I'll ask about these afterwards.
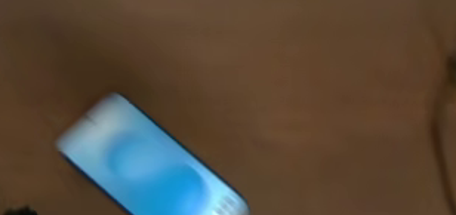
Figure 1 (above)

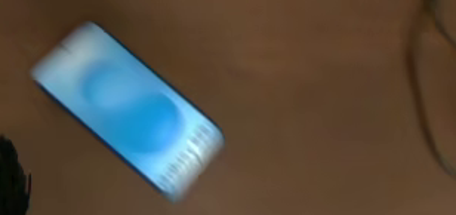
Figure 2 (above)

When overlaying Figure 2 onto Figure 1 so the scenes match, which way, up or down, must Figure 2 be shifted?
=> Down.
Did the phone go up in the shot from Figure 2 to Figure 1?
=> No.
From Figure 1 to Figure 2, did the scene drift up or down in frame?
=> Up.
